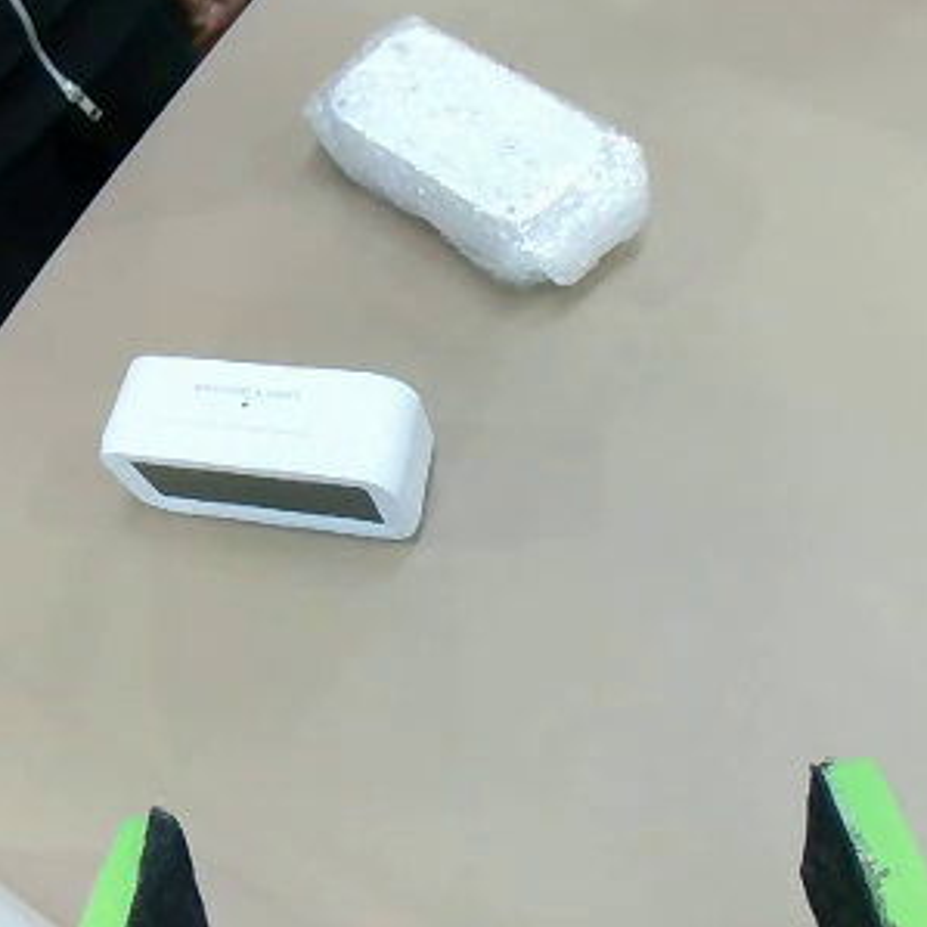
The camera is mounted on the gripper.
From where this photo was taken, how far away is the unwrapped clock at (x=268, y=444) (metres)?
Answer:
around 0.450 m
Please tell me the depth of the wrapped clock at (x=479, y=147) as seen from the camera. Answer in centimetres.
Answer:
around 50.8 cm
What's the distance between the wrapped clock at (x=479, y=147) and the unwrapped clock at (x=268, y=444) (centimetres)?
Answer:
around 17.7 cm
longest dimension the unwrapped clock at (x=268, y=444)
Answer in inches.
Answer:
around 5.5 in
